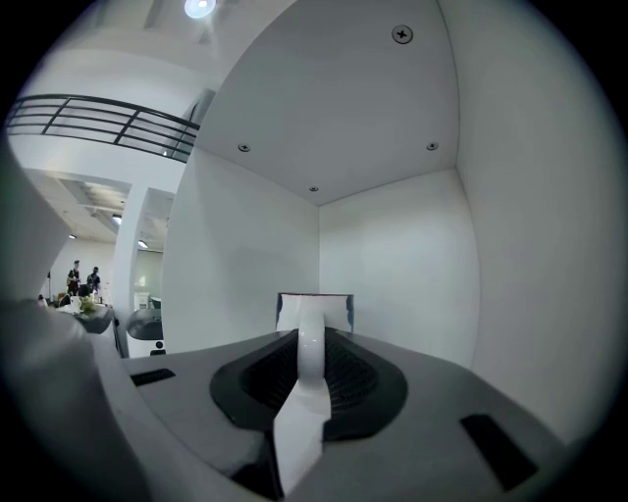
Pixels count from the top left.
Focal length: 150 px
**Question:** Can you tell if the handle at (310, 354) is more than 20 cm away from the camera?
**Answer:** no

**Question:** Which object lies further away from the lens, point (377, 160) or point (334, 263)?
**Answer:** The more distant is point (334, 263).

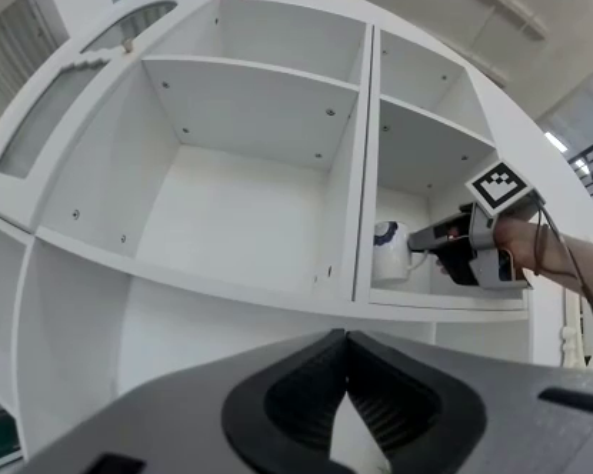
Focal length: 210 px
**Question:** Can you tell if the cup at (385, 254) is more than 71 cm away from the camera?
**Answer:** no

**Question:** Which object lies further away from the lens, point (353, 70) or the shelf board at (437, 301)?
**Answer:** The more distant is point (353, 70).

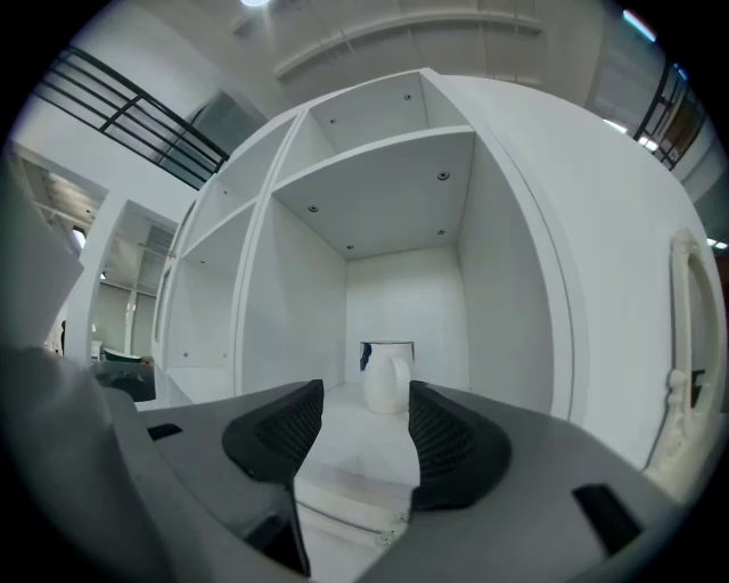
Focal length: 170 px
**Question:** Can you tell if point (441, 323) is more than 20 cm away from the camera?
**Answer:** yes

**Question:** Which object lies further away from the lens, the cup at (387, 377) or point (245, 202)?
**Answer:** The more distant is point (245, 202).

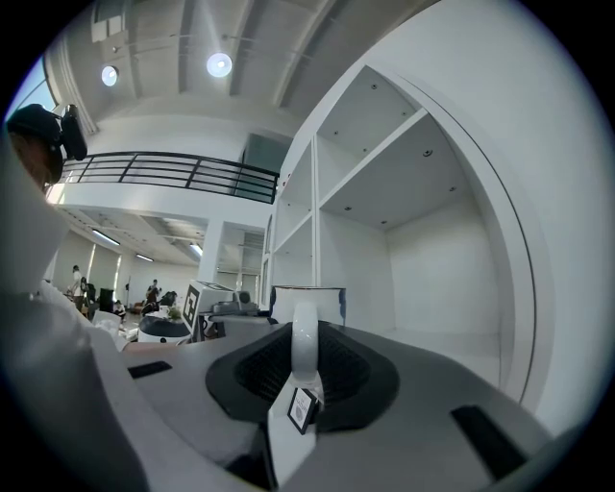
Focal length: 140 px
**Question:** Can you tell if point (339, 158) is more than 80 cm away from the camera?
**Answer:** no

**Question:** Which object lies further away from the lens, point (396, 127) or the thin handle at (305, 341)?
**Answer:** The more distant is point (396, 127).

